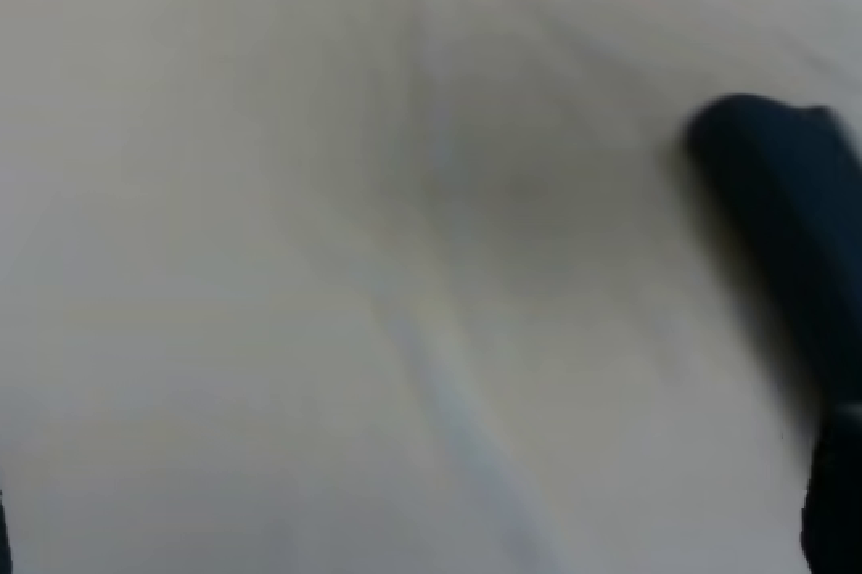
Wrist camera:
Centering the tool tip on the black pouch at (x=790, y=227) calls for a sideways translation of 16.8cm to the right.
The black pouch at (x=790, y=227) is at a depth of 40.2cm.
